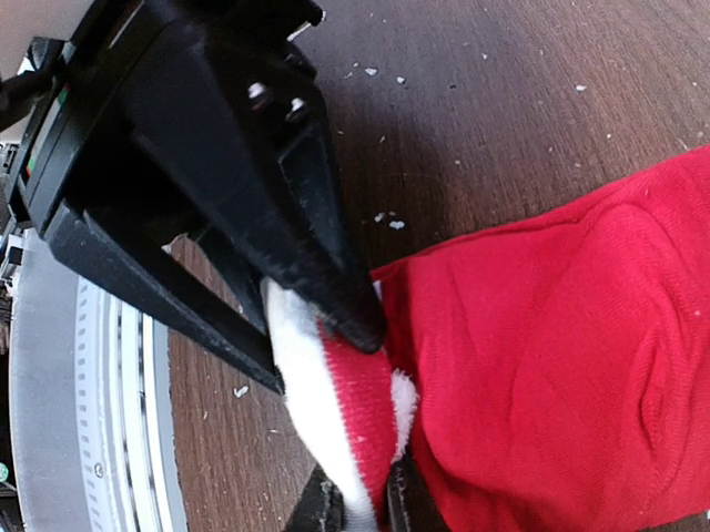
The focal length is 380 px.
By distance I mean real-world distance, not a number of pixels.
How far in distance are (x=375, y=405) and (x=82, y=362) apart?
0.250 metres

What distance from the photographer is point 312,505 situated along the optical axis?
66mm

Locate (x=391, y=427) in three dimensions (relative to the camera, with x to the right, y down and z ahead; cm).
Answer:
(0.7, 3.5, 7.6)

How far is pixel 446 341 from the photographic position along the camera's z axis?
0.288 feet

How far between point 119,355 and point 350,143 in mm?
178

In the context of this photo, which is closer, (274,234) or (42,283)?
(274,234)

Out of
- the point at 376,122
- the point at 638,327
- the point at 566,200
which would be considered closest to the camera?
the point at 638,327

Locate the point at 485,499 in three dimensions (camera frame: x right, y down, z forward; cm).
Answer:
(3.0, 5.6, 7.4)

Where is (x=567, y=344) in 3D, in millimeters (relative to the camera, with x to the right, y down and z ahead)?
(46, 18, 74)

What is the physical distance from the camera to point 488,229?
0.097 m

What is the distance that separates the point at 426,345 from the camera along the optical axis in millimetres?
89

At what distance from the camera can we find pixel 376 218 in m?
0.117

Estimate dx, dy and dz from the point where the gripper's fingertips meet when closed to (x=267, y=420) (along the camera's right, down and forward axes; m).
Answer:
(-0.034, 0.001, 0.031)

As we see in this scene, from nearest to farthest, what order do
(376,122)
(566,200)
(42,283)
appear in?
1. (566,200)
2. (376,122)
3. (42,283)

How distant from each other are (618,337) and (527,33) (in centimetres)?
10.0

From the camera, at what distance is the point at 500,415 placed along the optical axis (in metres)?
0.078

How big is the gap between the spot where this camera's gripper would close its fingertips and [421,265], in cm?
5.6

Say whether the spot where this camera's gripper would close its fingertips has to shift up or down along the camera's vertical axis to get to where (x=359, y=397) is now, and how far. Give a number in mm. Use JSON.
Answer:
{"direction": "up", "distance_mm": 27}

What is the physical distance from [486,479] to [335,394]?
4.1cm

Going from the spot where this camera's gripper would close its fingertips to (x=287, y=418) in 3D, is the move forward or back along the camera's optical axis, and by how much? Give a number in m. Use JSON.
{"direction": "forward", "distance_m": 0.027}

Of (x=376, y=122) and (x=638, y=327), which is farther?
(x=376, y=122)

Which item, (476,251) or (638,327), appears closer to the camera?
(638,327)

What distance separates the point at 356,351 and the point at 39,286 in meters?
0.446

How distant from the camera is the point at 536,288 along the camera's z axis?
8.2cm

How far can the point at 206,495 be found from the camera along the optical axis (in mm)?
132

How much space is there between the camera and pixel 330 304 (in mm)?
78

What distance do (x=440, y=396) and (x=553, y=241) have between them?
0.151ft
